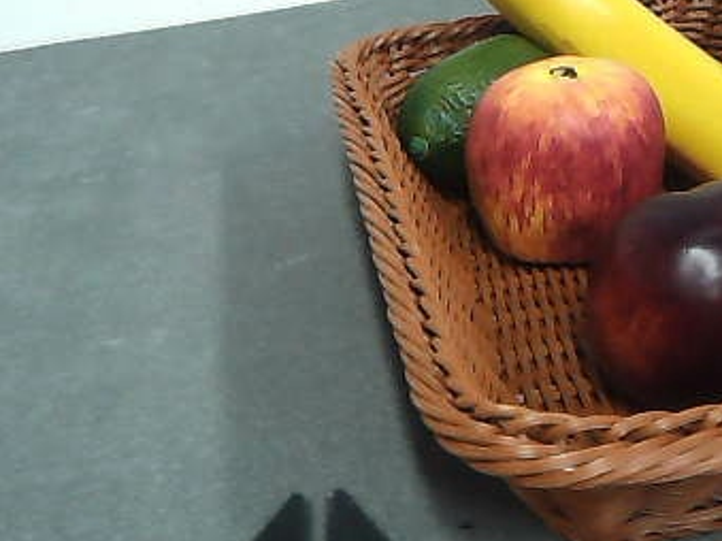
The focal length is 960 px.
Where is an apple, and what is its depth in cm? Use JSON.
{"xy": [567, 128], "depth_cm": 31.8}
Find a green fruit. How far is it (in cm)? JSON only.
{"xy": [444, 94], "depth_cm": 38.3}
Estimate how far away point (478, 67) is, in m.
0.388
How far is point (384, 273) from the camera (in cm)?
28.0
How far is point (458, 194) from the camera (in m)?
0.398
